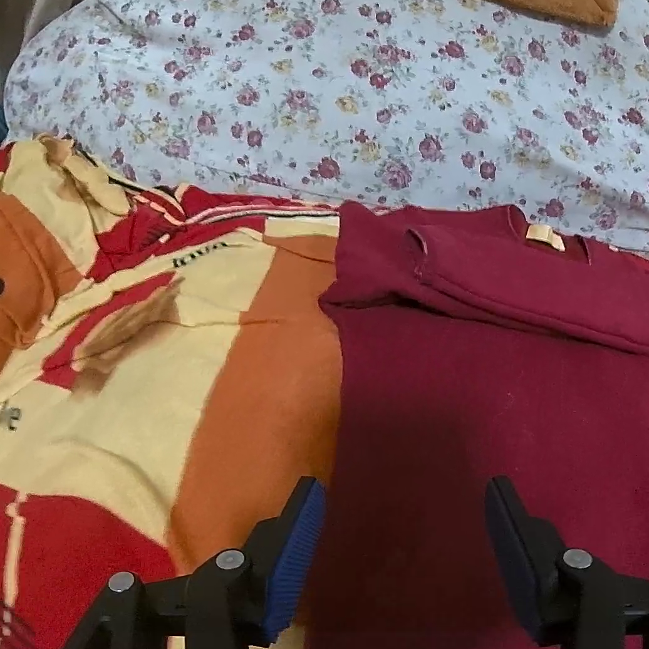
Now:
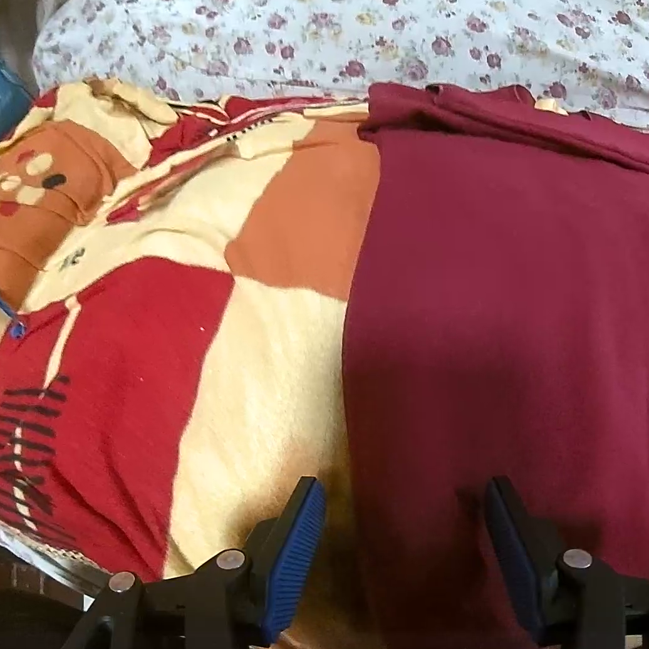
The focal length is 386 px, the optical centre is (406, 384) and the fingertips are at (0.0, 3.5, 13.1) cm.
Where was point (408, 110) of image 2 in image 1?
[381, 285]
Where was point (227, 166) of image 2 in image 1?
[164, 340]
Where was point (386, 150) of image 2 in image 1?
[351, 338]
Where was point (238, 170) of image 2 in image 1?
[176, 356]
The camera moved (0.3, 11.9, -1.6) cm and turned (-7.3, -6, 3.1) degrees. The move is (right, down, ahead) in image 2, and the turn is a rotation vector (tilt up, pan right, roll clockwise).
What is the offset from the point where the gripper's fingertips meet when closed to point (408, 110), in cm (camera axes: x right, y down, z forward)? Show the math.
In image 1: (381, 285)
Lens distortion: too large to triangulate
Estimated depth ~ 24.1 cm
Right of the camera ~ 0.1 cm
Down from the camera ~ -21.0 cm
From the fingertips = (right, down, depth) - fingertips = (0.1, -21.0, 24.1) - (0.0, 3.5, 13.1) = (0.1, -24.5, 11.0) cm
Between the fingers? no
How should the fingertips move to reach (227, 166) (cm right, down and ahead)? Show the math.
In image 1: (164, 340)
Lens distortion: too large to triangulate
Estimated depth ~ 23.4 cm
Right of the camera ~ -13.5 cm
Down from the camera ~ -16.5 cm
From the fingertips = (right, down, depth) - fingertips = (-13.5, -16.5, 23.4) - (0.0, 3.5, 13.1) = (-13.5, -20.0, 10.3) cm
Between the fingers? no
